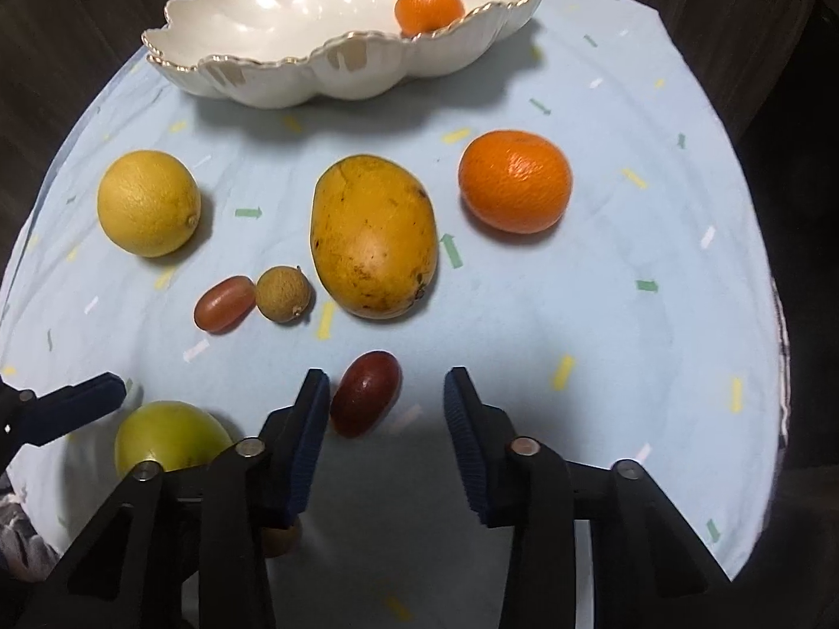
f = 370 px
- Tearing strips off a print of this image starting at its bottom, which of the dark red oval fruit at (368, 388) or the small orange at (513, 175) is torn away first?
= the dark red oval fruit
- Sweeping the gripper from the image's left edge toward its right edge, which object does it meet first, the dark red oval fruit at (368, 388) or the small orange at (513, 175)?
= the dark red oval fruit
- Suppose a tracker confused the two and placed the dark red oval fruit at (368, 388) at the small orange at (513, 175)'s location. In the image, is its error toward the left or right?
= right
